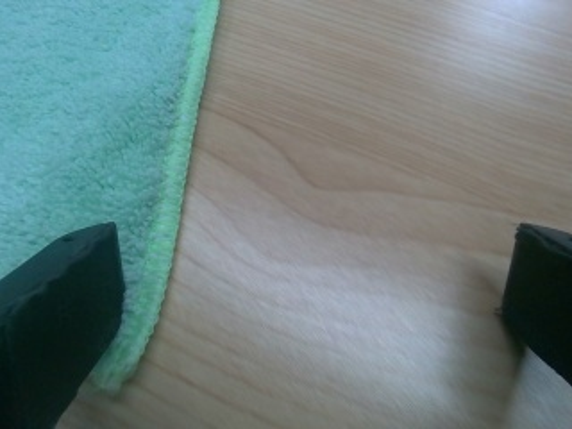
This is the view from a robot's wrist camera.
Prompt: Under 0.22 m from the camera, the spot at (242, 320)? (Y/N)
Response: Y

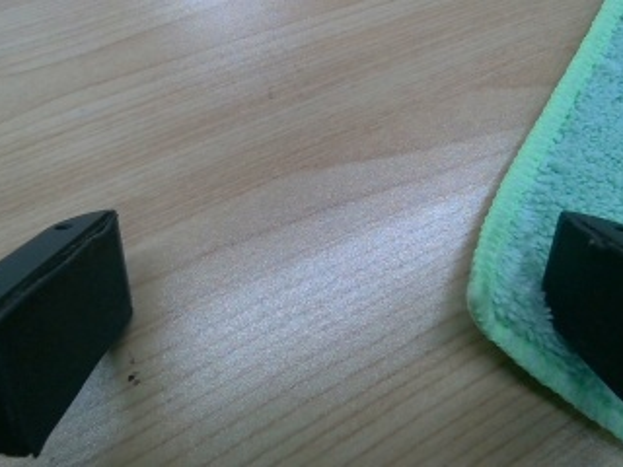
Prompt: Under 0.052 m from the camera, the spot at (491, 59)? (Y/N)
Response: N

